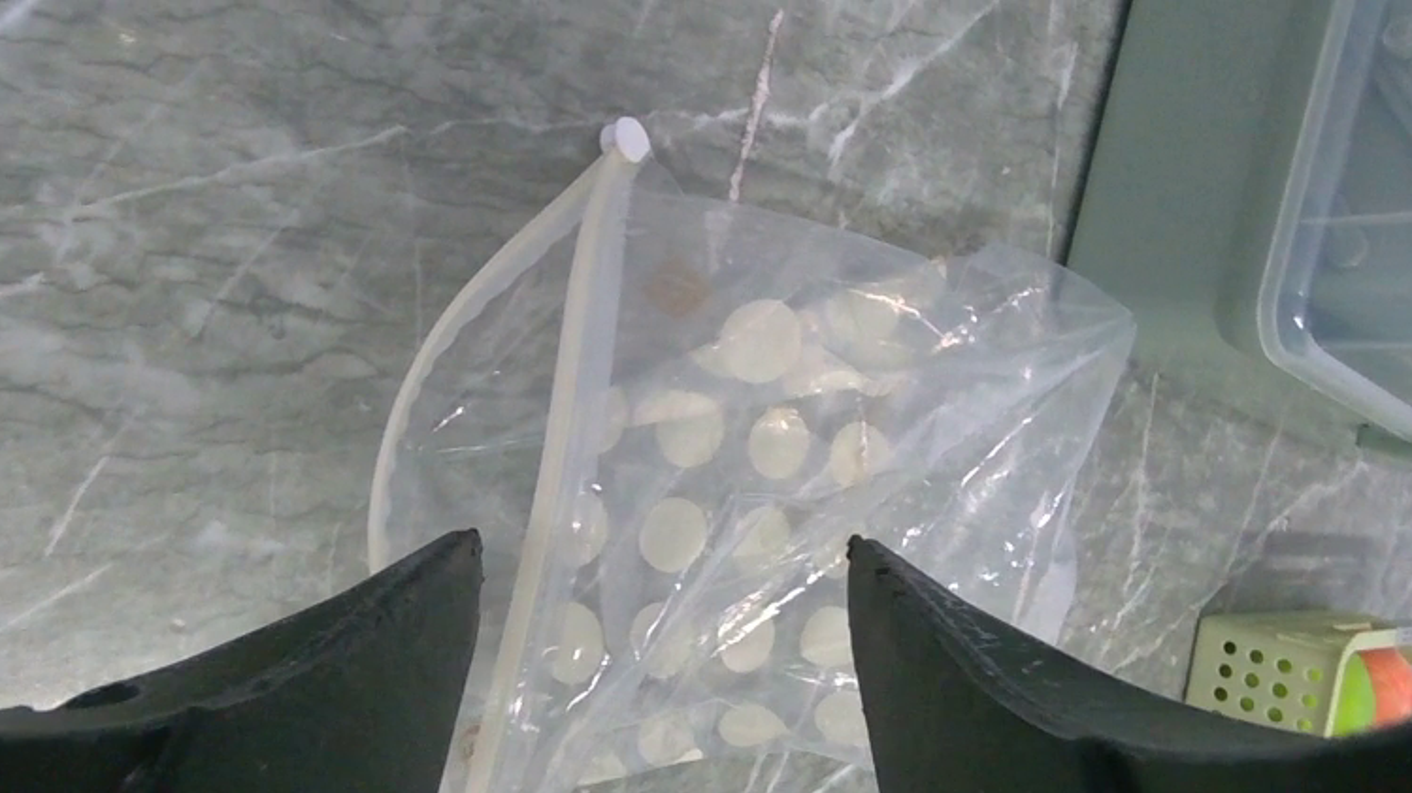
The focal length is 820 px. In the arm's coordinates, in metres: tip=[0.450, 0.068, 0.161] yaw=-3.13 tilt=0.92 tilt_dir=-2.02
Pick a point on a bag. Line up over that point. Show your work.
Bag: at (717, 385)
Where the gripper would land: (463, 469)
Gap right in the image: about 0.098 m
Gap up in the image: about 0.028 m
Image right, in the arm's axes = (cos(yaw), sin(yaw)) = (cos(-3.13), sin(-3.13)) = (-1.000, -0.012)
Image up, in the arm's axes = (-sin(yaw), cos(yaw)) = (0.012, -1.000)
Move = gap right * image right + gap up * image up = 0.098 * (-1.000, -0.012) + 0.028 * (0.012, -1.000) = (-0.098, -0.029) m
Target = tip + move = (0.450, 0.068) + (-0.098, -0.029) = (0.352, 0.039) m
Distance to move = sqrt((-0.098)^2 + (-0.029)^2) = 0.102 m
Already lined up (within 0.02 m)? 0.102 >= 0.02, so no
